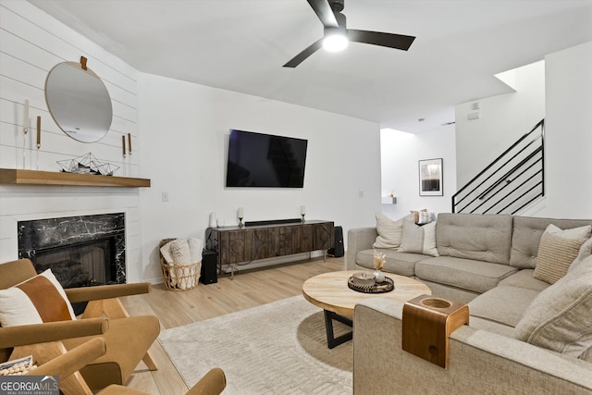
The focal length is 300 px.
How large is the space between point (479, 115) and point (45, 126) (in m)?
5.78

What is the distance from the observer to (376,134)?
644cm

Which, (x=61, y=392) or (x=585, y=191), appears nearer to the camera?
(x=61, y=392)

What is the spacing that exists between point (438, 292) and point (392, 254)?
62 cm

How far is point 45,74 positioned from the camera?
2.53 metres

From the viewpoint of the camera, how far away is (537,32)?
9.80 ft

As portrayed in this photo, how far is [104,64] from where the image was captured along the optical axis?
10.4ft

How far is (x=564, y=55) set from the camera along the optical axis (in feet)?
11.0

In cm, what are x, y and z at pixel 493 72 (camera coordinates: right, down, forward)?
(257, -162, 388)

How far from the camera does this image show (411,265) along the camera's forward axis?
294 cm

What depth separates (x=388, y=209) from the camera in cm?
842

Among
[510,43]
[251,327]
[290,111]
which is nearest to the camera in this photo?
[251,327]

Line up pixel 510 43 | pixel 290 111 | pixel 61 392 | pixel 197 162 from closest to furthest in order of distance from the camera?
pixel 61 392 → pixel 510 43 → pixel 197 162 → pixel 290 111

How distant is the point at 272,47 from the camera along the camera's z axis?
10.3 feet

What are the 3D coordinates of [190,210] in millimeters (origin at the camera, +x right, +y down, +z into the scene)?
(-1435, 175, 4043)

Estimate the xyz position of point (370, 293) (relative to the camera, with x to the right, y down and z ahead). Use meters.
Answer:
(0.52, 0.67, 2.08)

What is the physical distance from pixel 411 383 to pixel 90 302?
183 cm

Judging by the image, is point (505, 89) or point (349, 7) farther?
point (505, 89)

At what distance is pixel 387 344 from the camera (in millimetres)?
1046

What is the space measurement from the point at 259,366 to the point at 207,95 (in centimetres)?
353

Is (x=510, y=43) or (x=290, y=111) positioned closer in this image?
(x=510, y=43)

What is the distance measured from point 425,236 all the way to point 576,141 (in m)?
1.99

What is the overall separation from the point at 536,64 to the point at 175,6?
499 cm
